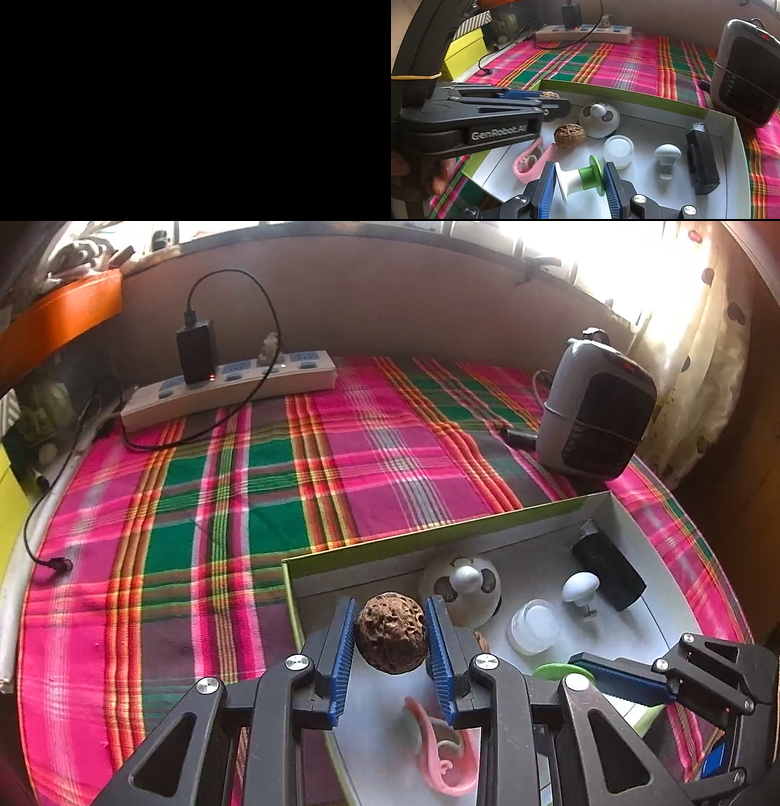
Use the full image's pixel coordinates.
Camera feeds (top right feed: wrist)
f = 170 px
Would you say the round panda fan at x=599, y=119 is wider than 0.9 inches?
yes
Which is the more faraway one, the round panda fan at x=599, y=119 or the pink clip at x=527, y=164?
the round panda fan
